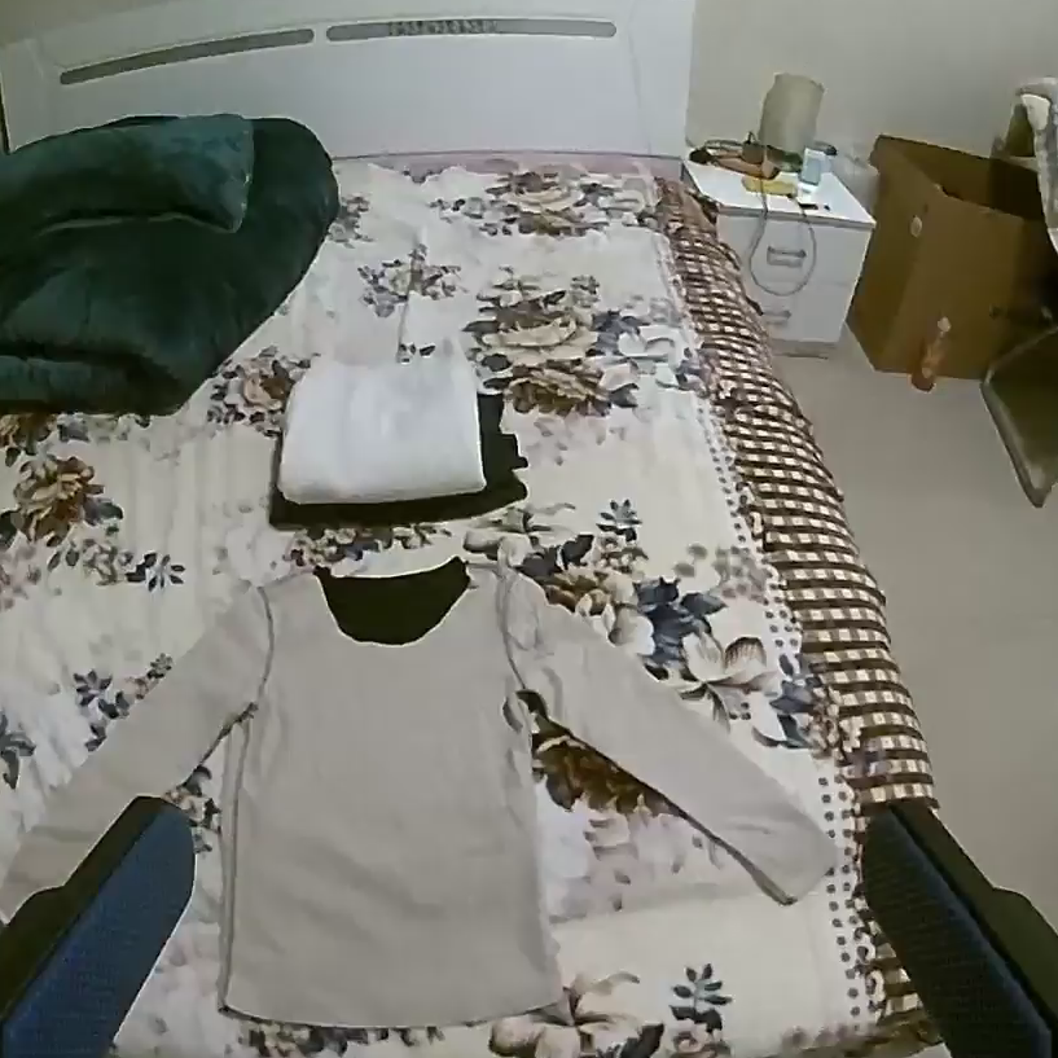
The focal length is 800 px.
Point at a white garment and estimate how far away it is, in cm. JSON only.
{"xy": [364, 434], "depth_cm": 90.5}
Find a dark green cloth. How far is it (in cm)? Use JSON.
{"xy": [91, 311], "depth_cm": 97.4}
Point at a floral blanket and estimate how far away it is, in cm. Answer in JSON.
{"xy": [4, 579], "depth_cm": 83.1}
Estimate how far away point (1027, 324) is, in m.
1.747
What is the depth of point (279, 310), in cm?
120.4
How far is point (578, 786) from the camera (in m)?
0.714
